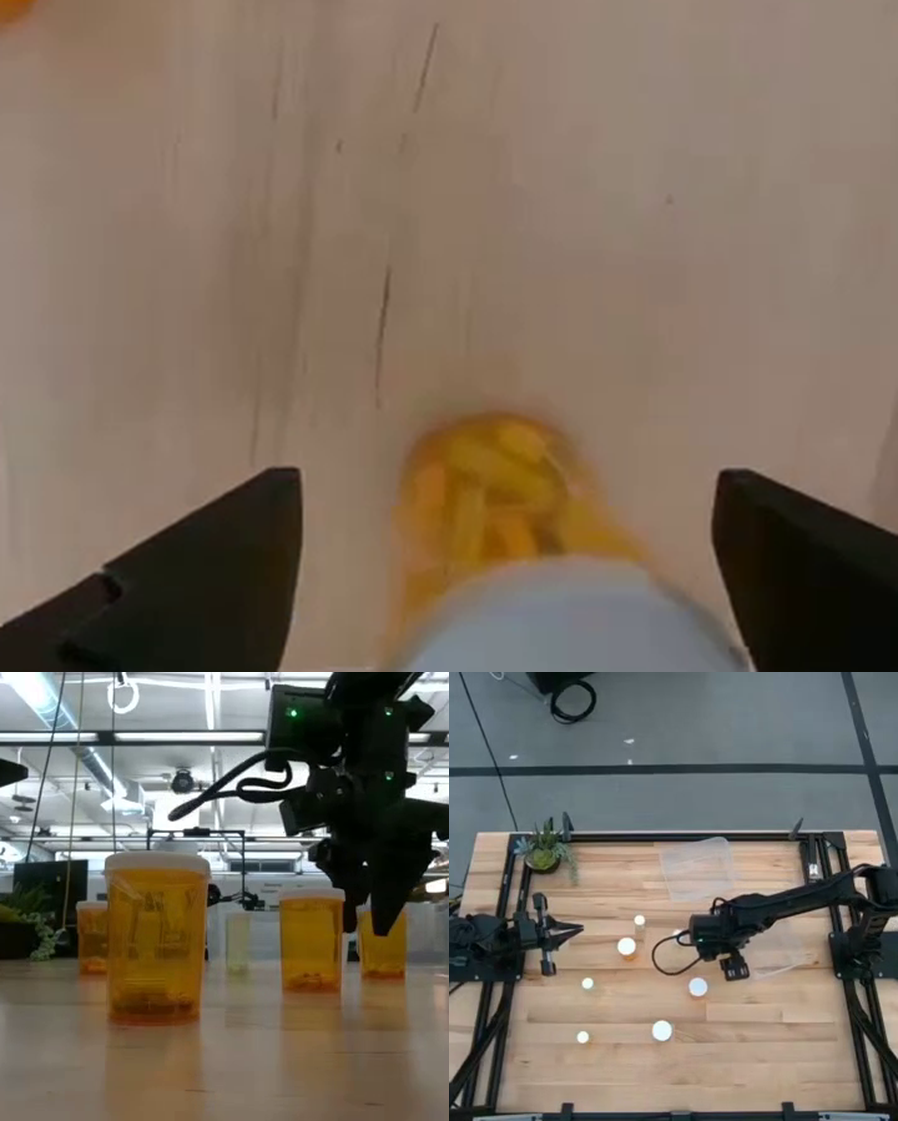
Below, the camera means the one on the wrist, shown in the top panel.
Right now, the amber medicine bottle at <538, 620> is 2.8 centimeters from the gripper tips.
